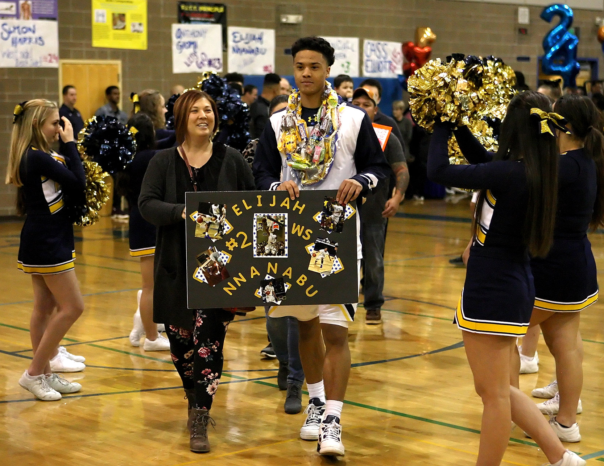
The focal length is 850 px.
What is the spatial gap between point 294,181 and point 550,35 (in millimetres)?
12565

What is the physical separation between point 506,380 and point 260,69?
1218 centimetres

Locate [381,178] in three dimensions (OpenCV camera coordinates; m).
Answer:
(0.34, -0.23, 3.65)

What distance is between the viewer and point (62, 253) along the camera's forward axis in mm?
4434

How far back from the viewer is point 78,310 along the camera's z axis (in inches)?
178

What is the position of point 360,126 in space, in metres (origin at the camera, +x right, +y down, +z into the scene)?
(0.25, -0.46, 3.66)

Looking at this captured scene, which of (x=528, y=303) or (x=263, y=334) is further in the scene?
(x=263, y=334)

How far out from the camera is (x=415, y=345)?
5621 millimetres

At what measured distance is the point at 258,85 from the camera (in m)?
14.5

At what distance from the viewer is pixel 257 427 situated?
4.02 m

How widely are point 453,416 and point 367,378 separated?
78 cm

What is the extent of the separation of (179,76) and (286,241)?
427 inches

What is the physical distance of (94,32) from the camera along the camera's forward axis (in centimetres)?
1292

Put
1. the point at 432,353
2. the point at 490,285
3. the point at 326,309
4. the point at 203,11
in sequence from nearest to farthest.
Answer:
the point at 490,285
the point at 326,309
the point at 432,353
the point at 203,11

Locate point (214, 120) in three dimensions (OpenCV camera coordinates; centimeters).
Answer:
(-40, -51, 385)

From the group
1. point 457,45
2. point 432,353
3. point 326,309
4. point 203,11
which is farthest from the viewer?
point 457,45

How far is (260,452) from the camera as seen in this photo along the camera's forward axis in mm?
3668

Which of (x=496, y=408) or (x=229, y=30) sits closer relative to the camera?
(x=496, y=408)

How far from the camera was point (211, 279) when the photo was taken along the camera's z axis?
346cm

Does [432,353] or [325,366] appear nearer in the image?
[325,366]

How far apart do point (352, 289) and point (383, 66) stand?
13.1m

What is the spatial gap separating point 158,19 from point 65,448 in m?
10.9

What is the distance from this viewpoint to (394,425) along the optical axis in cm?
404
